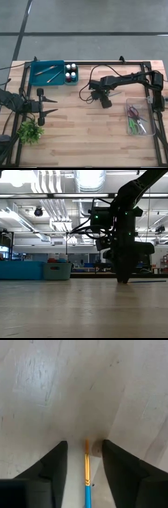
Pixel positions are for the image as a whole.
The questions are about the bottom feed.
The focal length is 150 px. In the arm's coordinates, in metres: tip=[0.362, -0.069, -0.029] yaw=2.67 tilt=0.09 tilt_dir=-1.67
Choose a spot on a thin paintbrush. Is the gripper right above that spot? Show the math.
Thin paintbrush: pixel (87, 480)
Spot straight below the gripper: (88, 449)
Offset right in the picture ≈ -0.002 m
Offset up in the picture ≈ -0.009 m
Picture right, in the arm's axes = (cos(yaw), sin(yaw)) = (cos(2.67), sin(2.67)) = (-0.891, 0.454)
Picture up, in the arm's axes = (-sin(yaw), cos(yaw)) = (-0.454, -0.891)
Move = offset right × picture right + offset up × picture up = -0.002 × (-0.891, 0.454) + (-0.009) × (-0.454, -0.891) = (0.006, 0.007) m
New position = tip + move = (0.362, -0.069) + (0.006, 0.007) = (0.368, -0.062) m
Distance to move = √(0.006² + 0.007²) = 0.009 m
Lined up (within 0.02 m)? 0.009 < 0.02, so yes
